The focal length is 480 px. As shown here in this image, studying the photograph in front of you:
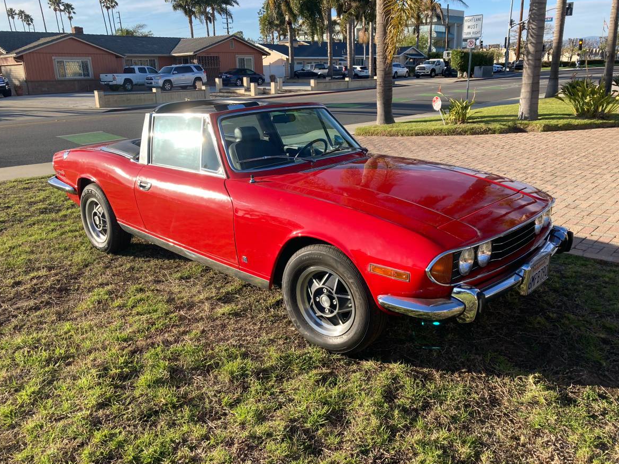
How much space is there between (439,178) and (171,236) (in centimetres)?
230

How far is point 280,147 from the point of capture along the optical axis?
4.02 metres

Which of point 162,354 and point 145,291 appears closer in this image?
point 162,354

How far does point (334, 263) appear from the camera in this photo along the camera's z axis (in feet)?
9.76

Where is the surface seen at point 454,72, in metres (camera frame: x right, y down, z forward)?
(14.51, -15.97, 48.62)

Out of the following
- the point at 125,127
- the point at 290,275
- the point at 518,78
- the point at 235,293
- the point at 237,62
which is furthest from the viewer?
the point at 237,62

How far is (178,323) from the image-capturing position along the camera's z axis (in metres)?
3.76

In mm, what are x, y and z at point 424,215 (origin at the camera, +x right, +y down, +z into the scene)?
(706, -104, 2988)

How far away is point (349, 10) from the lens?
39.3 metres

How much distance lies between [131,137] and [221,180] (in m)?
11.9

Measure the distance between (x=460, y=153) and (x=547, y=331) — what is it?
739 cm

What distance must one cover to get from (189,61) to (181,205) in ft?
158

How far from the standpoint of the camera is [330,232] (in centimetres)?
298

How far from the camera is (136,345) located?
11.4ft

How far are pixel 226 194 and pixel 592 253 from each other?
361cm

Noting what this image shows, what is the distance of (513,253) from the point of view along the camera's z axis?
3.20 metres

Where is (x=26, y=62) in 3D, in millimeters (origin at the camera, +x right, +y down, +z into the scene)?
(-22058, -13181, 37739)

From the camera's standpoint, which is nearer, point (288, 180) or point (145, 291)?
point (288, 180)

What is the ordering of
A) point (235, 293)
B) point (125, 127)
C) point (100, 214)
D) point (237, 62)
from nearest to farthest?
1. point (235, 293)
2. point (100, 214)
3. point (125, 127)
4. point (237, 62)

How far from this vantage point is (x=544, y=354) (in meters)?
3.21

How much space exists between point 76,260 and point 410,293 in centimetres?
380

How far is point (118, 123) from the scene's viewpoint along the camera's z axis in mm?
18006

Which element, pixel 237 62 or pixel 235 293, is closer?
pixel 235 293
